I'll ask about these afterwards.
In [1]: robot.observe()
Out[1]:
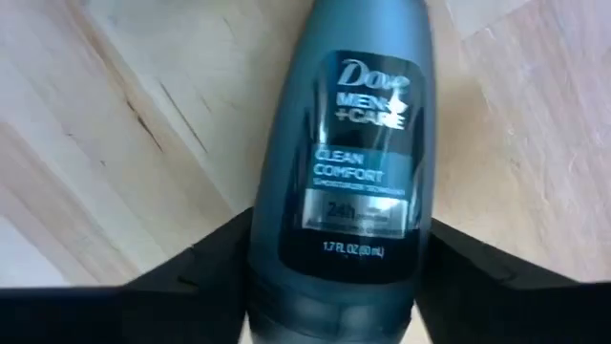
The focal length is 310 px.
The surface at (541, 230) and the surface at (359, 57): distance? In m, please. Estimated: 0.091 m.
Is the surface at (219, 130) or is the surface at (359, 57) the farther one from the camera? the surface at (219, 130)
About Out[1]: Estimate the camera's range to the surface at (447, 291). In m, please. 0.074 m.
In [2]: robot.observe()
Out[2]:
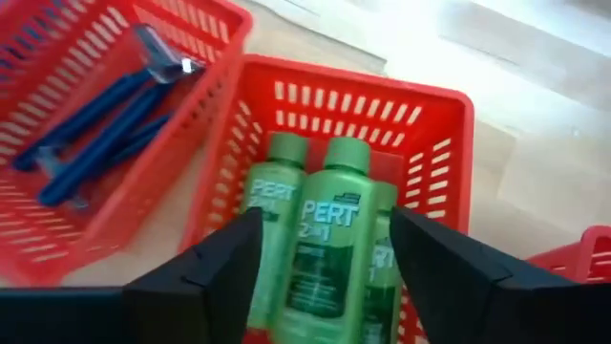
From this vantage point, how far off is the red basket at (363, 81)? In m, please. Around 0.146 m.
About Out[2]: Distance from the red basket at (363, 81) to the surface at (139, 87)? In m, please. Close to 0.140 m.
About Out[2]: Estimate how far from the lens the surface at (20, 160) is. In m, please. 0.180 m or so.
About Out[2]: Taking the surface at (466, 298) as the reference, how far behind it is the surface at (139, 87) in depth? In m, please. Roughly 0.128 m.
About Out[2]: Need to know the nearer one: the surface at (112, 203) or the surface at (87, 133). The surface at (112, 203) is closer to the camera.
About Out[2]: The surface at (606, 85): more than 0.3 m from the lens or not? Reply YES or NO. NO
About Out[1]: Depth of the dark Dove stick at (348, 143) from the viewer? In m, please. The dark Dove stick at (348, 143) sits about 0.071 m away.
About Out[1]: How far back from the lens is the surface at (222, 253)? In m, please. Estimated at 0.071 m.
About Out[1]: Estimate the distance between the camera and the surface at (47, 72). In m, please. Close to 0.087 m.
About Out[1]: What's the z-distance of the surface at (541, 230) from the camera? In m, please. I'd estimate 0.107 m.
